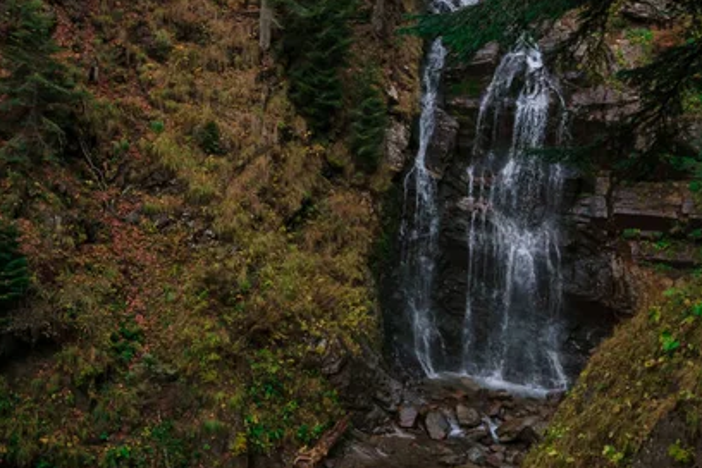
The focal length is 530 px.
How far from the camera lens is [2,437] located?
27.5 feet

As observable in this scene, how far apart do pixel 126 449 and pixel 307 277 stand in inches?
221

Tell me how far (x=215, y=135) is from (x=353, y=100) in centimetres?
509

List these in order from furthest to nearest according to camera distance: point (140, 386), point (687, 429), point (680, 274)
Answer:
point (680, 274)
point (140, 386)
point (687, 429)

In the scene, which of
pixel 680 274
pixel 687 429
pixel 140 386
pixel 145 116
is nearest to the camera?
pixel 687 429

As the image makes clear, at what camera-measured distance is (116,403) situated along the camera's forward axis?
9650 mm

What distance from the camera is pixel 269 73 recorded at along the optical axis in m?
16.1

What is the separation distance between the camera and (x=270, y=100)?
15576 millimetres

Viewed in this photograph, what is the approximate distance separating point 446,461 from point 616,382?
6409 millimetres

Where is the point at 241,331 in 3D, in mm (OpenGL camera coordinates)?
(-2424, -2126, -11743)

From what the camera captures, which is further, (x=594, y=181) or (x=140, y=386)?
(x=594, y=181)

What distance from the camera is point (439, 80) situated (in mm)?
19439

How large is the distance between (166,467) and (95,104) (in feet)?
27.5

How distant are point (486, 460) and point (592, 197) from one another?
9607 mm

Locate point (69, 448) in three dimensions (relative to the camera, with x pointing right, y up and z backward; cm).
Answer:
(-468, -354, -885)

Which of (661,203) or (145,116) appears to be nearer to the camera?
(145,116)

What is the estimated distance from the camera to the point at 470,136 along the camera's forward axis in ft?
60.5

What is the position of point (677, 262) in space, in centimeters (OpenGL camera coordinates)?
(967, -81, -1609)

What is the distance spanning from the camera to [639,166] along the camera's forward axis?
587cm

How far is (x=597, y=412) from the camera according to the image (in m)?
5.85

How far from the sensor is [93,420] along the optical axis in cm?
937

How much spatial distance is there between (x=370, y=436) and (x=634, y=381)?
7.44 meters

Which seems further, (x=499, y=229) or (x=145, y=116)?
(x=499, y=229)
